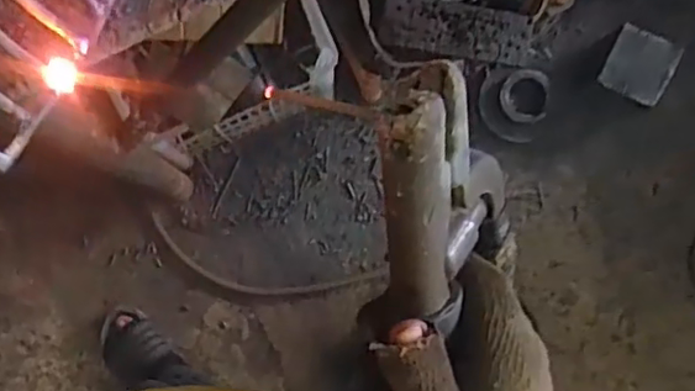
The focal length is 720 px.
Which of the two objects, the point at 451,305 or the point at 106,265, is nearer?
the point at 451,305

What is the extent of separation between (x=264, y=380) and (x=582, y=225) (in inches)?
23.41

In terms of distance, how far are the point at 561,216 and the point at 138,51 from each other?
731 millimetres

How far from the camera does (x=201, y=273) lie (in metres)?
1.231

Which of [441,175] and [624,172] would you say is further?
[624,172]

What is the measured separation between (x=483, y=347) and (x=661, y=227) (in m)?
1.004

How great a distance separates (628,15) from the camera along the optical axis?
120.8cm

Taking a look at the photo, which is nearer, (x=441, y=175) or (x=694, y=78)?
(x=441, y=175)

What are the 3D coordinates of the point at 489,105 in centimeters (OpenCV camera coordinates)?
(22.5, -14.3, 121.0)

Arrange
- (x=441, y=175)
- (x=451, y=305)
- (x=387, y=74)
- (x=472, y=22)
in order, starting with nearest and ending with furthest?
1. (x=441, y=175)
2. (x=451, y=305)
3. (x=472, y=22)
4. (x=387, y=74)

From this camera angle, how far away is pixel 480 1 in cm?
107.3

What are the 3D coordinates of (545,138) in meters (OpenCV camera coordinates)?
(0.325, -0.091, 1.253)

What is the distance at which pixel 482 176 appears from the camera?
12.77 inches

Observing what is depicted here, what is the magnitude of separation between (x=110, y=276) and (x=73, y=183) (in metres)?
0.176

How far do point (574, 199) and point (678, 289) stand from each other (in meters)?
0.222

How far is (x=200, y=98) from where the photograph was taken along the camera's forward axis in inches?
41.61

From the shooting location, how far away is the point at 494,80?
1.201 meters

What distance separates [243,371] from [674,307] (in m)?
0.725

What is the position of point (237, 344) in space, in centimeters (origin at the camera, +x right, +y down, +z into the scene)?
(-19.1, 26.0, 121.8)

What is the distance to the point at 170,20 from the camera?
342 mm

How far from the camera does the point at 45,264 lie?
1.222 m

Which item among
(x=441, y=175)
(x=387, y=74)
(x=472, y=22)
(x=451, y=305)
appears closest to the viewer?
(x=441, y=175)

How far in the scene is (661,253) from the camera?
1.234 meters
